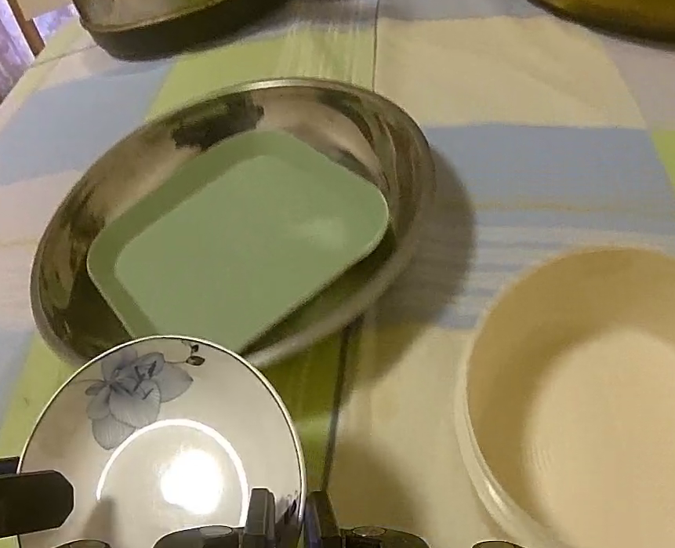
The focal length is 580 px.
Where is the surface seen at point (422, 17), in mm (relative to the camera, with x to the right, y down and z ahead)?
(70, -207, 438)

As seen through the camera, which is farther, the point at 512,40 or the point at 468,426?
the point at 512,40

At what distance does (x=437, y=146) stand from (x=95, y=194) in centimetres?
20.0

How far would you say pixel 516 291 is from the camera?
0.644 feet

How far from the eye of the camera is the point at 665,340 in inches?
8.53

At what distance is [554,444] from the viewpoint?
0.206 m

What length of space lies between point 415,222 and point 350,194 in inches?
2.57

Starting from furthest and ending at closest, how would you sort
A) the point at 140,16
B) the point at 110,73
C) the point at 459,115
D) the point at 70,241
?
1. the point at 110,73
2. the point at 140,16
3. the point at 459,115
4. the point at 70,241

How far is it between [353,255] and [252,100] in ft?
0.427

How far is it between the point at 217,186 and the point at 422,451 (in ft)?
0.664

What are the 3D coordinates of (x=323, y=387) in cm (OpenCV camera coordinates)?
(-0.6, 4.8, 24.4)

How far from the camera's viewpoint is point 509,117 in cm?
33.5

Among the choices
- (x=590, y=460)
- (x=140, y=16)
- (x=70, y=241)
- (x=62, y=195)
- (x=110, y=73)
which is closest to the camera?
(x=590, y=460)

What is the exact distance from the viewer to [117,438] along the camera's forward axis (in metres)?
0.172

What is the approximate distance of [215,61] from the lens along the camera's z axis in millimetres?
460

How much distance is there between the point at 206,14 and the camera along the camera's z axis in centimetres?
46.4

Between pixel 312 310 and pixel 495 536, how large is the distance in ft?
0.394

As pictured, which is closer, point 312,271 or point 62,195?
point 312,271

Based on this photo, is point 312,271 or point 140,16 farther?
point 140,16

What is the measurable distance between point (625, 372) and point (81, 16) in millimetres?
537

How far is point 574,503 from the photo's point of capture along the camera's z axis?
0.189 meters

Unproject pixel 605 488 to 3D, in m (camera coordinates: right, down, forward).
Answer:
(0.100, 0.074, 0.189)

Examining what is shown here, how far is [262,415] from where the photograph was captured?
15.9 cm
